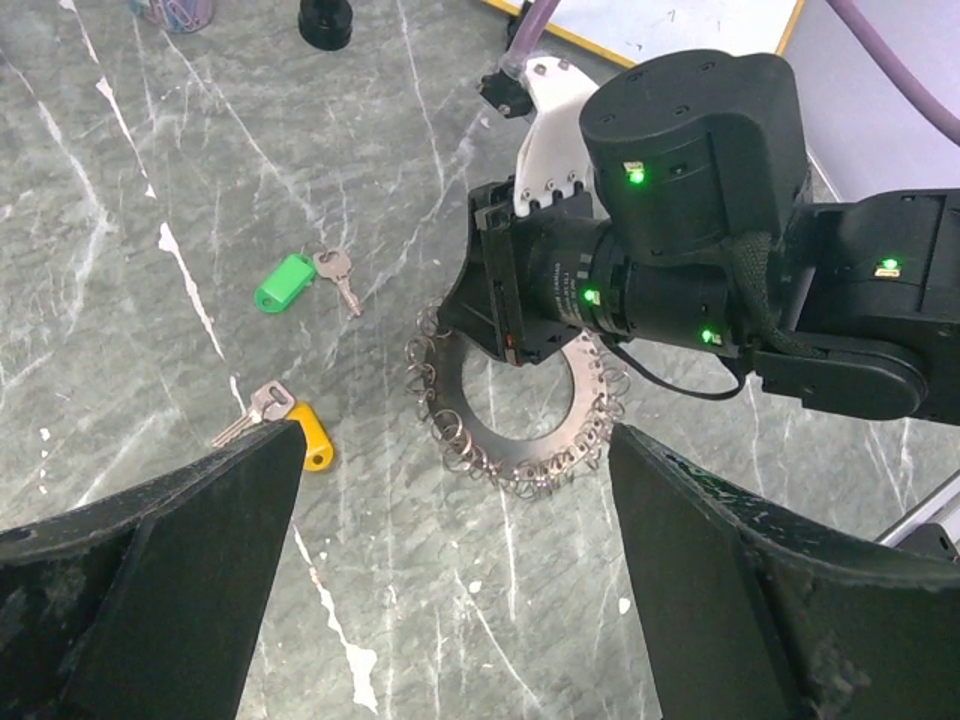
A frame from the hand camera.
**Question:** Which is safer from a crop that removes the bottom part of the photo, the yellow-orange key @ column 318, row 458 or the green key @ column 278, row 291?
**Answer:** the green key

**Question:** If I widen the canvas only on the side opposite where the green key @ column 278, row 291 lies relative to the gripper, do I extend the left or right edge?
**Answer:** right

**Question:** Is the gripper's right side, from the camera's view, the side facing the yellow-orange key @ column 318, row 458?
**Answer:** no

